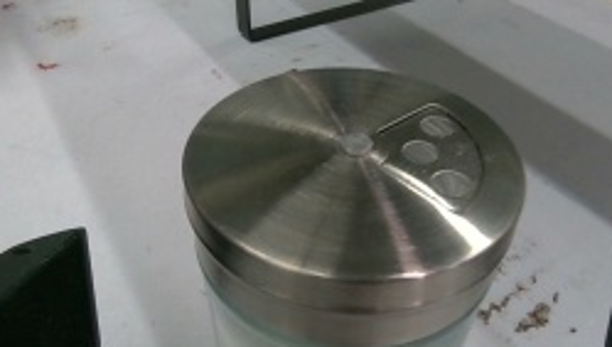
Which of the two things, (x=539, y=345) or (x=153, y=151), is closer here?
(x=539, y=345)

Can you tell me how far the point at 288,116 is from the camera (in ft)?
0.277

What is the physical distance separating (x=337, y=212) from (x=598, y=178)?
205 mm

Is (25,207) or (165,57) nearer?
(25,207)

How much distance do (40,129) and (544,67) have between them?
0.883 feet

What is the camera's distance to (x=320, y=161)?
75mm

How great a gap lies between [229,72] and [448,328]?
0.246m

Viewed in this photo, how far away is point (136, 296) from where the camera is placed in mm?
180

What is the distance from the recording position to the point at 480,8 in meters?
0.368

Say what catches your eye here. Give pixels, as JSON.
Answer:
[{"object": "glass shaker", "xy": [352, 291]}]

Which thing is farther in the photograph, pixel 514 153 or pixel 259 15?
pixel 259 15

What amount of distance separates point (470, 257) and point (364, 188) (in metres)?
0.016

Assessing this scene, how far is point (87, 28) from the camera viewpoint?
0.339 m

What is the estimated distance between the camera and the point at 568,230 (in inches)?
8.17

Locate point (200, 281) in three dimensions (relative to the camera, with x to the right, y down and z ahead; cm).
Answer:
(-3.7, 3.8, 18.6)

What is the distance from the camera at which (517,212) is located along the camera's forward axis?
6.9 centimetres

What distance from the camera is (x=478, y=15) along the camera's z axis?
0.359 metres

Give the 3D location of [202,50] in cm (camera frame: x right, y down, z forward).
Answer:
(-6.0, -7.1, 31.8)
